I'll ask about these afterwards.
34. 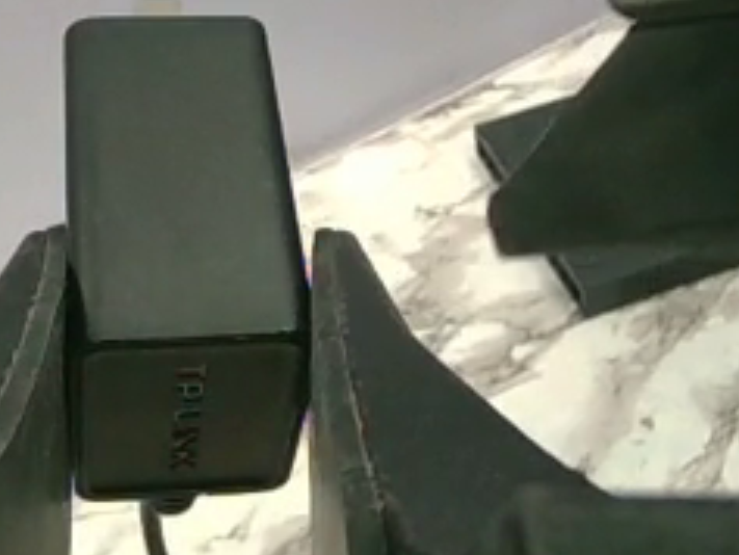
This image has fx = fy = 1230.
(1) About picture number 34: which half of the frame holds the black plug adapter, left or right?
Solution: left
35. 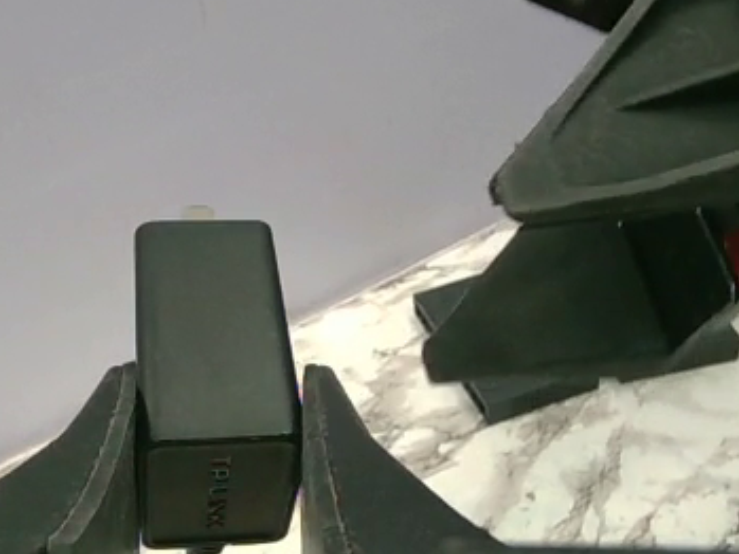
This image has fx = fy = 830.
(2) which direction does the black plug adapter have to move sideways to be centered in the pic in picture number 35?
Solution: right
